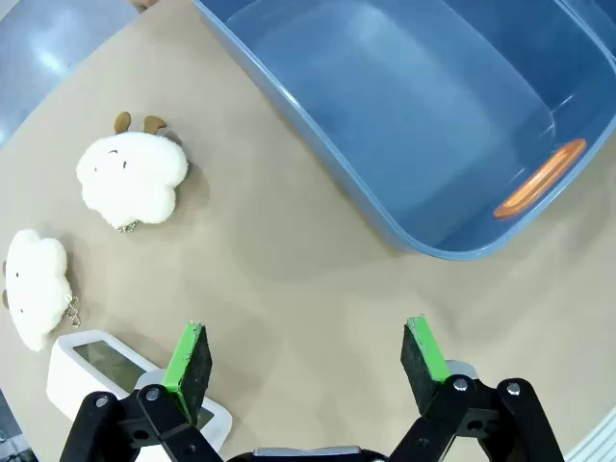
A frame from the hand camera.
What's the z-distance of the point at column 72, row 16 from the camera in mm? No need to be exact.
1372 mm.
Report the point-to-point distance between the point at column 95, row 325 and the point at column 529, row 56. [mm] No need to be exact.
421 mm.
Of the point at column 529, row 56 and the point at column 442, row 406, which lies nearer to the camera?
The point at column 442, row 406.
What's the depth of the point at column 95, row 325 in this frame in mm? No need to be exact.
256 mm.
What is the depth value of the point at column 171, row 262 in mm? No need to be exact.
255 mm.
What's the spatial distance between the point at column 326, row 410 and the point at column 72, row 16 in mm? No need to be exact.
2242 mm.
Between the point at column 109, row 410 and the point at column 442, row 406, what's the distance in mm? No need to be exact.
95 mm.
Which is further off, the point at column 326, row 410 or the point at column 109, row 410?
The point at column 326, row 410.
